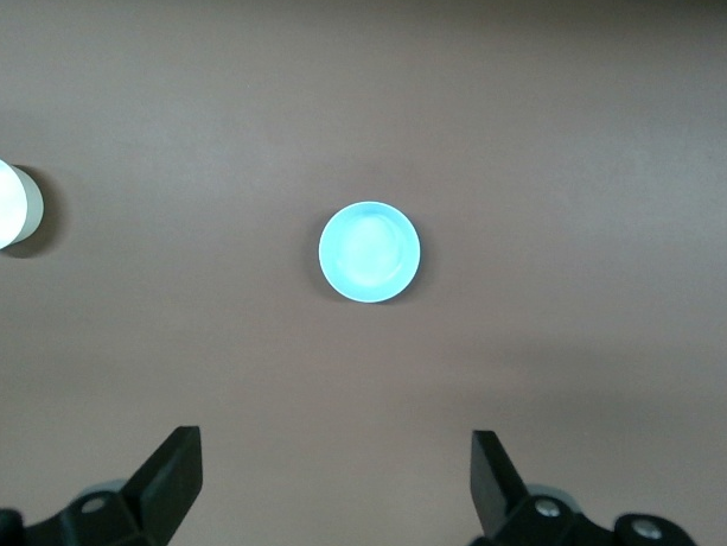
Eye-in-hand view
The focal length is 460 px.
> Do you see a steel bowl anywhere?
No
> Depth estimate for the spot at 445,146, please. In cm, please.
57.3 cm
